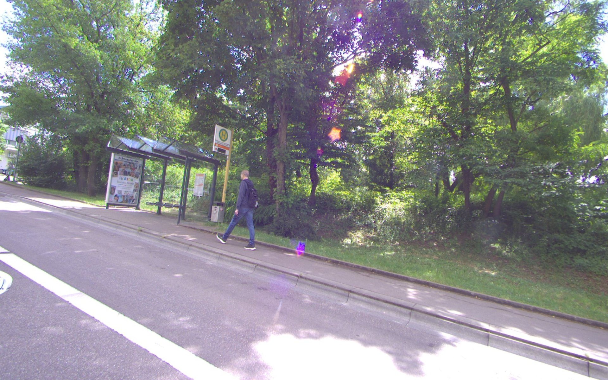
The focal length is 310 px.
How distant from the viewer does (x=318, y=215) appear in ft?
48.1

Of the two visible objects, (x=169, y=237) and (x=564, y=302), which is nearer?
(x=564, y=302)

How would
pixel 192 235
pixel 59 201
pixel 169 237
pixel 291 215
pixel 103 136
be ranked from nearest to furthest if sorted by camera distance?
pixel 169 237 → pixel 192 235 → pixel 291 215 → pixel 59 201 → pixel 103 136

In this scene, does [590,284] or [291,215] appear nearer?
[590,284]

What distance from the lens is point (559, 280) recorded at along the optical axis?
8432 mm

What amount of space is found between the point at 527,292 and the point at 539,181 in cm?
371

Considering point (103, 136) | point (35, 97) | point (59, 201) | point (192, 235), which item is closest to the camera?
point (192, 235)

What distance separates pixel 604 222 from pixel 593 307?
5522 millimetres

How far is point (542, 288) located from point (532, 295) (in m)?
1.69

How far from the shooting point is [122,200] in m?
13.2

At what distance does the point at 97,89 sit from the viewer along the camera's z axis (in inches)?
636

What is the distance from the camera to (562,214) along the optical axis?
1020 cm

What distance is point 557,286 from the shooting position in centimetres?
794

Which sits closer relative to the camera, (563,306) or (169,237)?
(563,306)

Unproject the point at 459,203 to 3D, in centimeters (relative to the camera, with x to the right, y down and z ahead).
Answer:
(681, 20, 1383)

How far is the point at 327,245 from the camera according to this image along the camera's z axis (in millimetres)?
10876

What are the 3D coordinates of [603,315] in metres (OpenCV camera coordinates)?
(5.26, 1.99, 5.52)

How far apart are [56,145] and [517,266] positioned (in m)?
26.7

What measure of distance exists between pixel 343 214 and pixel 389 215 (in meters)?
2.06

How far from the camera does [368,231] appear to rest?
12625mm

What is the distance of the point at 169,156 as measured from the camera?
1163cm

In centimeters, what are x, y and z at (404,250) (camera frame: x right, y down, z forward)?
(341, 173, 1070)

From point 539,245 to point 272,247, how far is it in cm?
887
